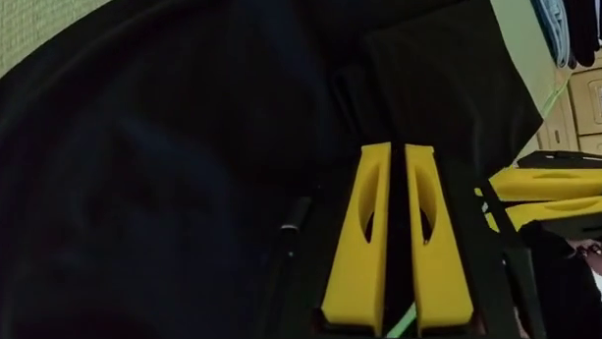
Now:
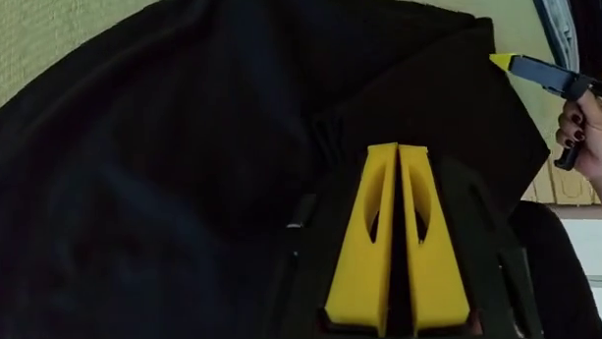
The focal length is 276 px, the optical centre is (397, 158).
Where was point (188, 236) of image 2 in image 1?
[207, 187]
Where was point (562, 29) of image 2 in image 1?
[552, 11]
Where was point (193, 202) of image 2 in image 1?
[214, 154]
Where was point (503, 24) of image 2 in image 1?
[497, 0]
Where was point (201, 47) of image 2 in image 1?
[221, 10]
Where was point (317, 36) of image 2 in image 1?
[329, 4]
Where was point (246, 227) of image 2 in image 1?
[265, 179]
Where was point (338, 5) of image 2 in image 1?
out of view
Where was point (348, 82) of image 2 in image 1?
[358, 46]
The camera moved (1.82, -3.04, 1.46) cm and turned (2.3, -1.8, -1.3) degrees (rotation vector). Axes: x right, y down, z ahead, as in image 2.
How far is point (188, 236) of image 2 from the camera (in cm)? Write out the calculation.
Same point in image 1: (207, 187)
Lens distortion: too large to triangulate
Depth ≈ 15.8 cm
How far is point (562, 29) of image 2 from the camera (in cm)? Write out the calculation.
Same point in image 1: (552, 11)
Lens distortion: too large to triangulate
Depth ≈ 74.6 cm
